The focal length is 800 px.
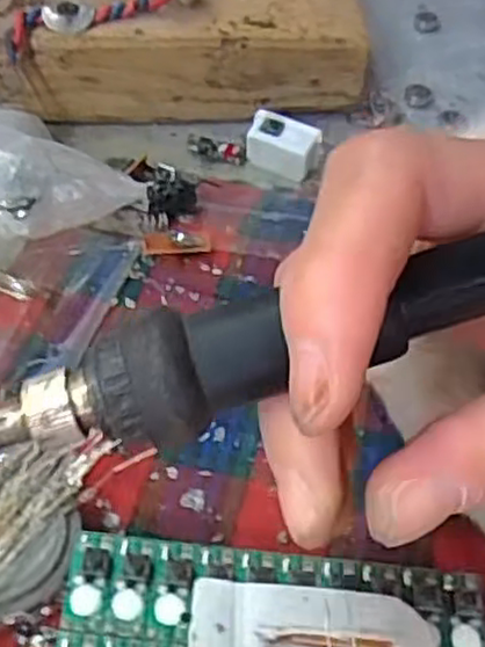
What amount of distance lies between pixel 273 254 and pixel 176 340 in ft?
0.476

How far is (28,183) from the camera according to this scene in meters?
0.245

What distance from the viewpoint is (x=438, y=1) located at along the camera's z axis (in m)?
0.399

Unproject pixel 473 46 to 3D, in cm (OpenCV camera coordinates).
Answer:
(11.0, -13.2, 37.7)

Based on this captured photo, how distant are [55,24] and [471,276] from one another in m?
0.213

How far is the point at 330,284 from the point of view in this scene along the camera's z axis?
120 mm

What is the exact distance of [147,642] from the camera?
18.1 cm

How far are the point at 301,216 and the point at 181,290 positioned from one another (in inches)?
2.20

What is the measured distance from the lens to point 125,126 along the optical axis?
31.7 cm

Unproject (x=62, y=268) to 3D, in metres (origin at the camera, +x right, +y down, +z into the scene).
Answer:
(-0.060, -0.019, 0.262)

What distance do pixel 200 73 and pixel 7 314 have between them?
12.4 cm

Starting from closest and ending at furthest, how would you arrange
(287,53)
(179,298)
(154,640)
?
(154,640)
(179,298)
(287,53)

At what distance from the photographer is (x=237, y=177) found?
303 mm

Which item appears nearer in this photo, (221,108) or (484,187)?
(484,187)

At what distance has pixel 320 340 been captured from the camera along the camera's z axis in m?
0.120

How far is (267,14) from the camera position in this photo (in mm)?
311

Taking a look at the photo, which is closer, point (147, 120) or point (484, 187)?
point (484, 187)

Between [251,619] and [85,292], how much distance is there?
12.1cm

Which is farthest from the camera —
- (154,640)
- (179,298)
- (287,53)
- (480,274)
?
(287,53)

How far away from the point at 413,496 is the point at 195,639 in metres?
0.066

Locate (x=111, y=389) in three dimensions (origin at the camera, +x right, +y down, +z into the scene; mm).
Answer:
(-21, 10, 130)

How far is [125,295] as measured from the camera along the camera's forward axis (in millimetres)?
258

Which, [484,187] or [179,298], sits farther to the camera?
[179,298]
